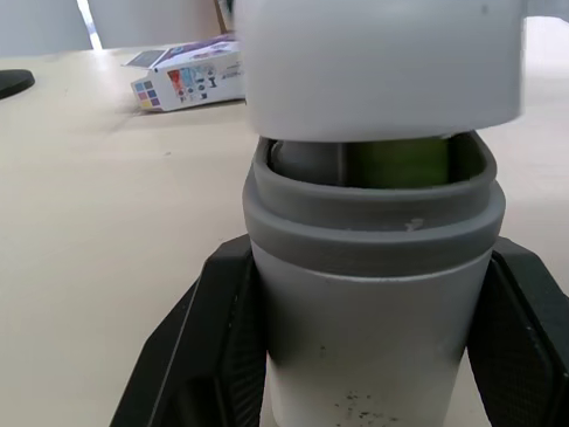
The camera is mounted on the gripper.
Question: For this image, determine the depth of the printed soap pack near <192, 71>. Use inches.
Answer: About 13.9 in

Question: Tell me the distance from the viewpoint to pixel <244, 274>. Use inches.
Answer: About 3.0 in

Question: Is the gap between the camera and pixel <317, 188> smaller than 5.1 in? (Y/N)
Answer: Y

Question: What is the distance between the camera and the green soap bar near <400, 162>? Use inches.
Answer: About 2.5 in

Question: Is pixel <319, 390> nearer the camera than pixel <145, 118> is? (Y/N)
Answer: Y

Question: How far from the camera would you say pixel <200, 298> is? Use inches.
Answer: About 2.8 in

